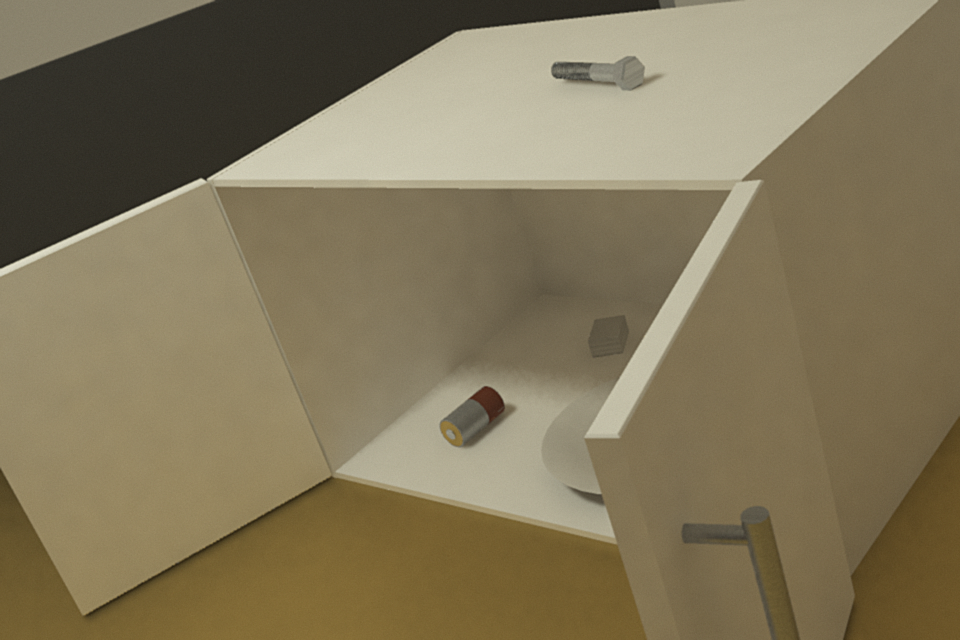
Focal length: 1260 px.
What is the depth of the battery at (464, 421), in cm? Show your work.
Actual size ≈ 5.6 cm
Endpoints: (445, 438), (498, 393)
Size in the image = sqrt((498 - 445)^2 + (438 - 393)^2) = 70 px
Depth = focal length * actual size / size in the image = 1260 * 5.6 / 70 = 100.8 cm
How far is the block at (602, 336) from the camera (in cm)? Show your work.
Actual size ≈ 3.3 cm
Endpoints: (588, 339), (627, 333)
Size in the image = sqrt((627 - 588)^2 + (339 - 333)^2) = 39 px
Depth = focal length * actual size / size in the image = 1260 * 3.3 / 39 = 106.6 cm
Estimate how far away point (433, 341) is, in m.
1.085
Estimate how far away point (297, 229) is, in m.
0.965
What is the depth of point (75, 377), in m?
0.894
